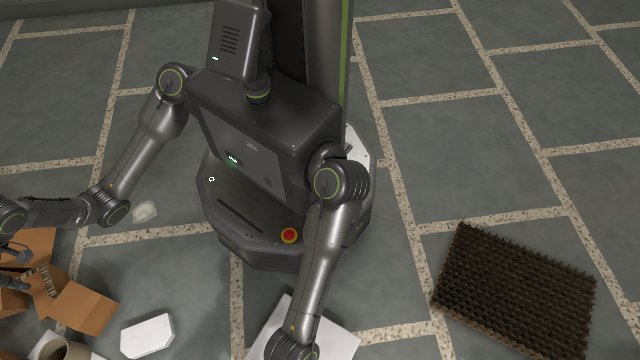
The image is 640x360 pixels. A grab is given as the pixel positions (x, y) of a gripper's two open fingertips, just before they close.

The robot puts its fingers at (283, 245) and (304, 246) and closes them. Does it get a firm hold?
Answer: No

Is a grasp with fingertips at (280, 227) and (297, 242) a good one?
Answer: Yes

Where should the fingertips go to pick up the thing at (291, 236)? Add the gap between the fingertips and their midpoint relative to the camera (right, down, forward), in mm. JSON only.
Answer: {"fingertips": [[277, 235], [299, 234]], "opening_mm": 61, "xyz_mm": [-90, 158, 1054]}

